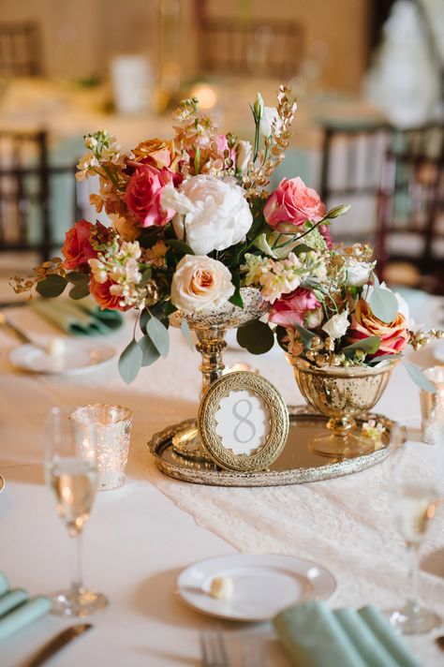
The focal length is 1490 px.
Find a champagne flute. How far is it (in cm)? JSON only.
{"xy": [73, 499], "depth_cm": 168.6}
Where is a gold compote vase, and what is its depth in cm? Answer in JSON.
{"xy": [213, 351], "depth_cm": 214.8}
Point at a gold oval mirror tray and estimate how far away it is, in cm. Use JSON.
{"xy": [283, 466], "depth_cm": 208.4}
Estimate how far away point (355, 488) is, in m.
2.026
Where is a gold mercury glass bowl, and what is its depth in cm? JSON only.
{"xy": [342, 402], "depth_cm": 213.2}
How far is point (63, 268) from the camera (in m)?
2.093
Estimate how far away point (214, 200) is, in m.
1.938
